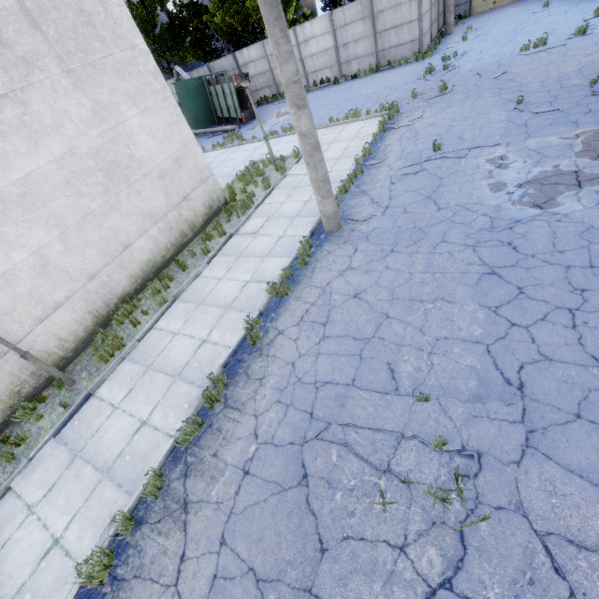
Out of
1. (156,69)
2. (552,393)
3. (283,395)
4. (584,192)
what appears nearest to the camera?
(552,393)

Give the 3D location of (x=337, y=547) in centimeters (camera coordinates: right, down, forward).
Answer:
(46, 299, 362)

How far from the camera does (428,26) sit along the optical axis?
19.6m

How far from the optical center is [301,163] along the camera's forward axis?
12.7 meters

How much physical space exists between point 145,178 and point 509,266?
9.94 meters

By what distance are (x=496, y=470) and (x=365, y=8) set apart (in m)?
25.4

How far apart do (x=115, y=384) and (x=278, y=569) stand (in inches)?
210

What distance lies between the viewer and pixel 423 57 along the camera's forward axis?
60.0 ft

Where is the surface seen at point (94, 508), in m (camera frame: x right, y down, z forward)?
(-3.42, 3.48, 4.98)

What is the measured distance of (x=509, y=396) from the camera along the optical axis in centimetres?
418

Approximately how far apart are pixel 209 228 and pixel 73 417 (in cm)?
719

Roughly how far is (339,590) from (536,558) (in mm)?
2080

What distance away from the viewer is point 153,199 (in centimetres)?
952

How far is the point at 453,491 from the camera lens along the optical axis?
3.65m

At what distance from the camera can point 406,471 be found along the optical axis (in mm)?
3898

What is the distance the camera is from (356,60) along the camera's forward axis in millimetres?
20844

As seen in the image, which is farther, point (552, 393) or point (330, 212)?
point (330, 212)

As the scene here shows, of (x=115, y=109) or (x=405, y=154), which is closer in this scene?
(x=115, y=109)

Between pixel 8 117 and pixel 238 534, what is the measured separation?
9376mm

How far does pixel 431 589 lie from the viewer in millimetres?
3156

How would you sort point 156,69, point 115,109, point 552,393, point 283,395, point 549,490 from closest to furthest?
point 549,490, point 552,393, point 283,395, point 115,109, point 156,69

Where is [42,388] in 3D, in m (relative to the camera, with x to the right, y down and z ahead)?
(-6.50, 2.26, 7.58)

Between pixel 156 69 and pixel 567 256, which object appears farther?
pixel 156 69
